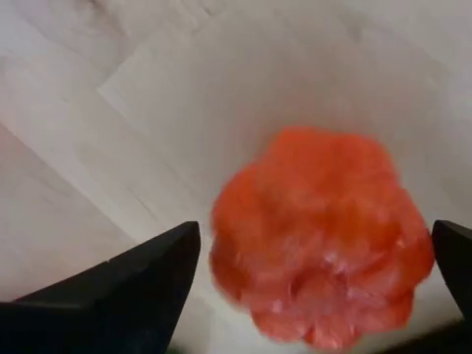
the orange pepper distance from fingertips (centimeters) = 1.9
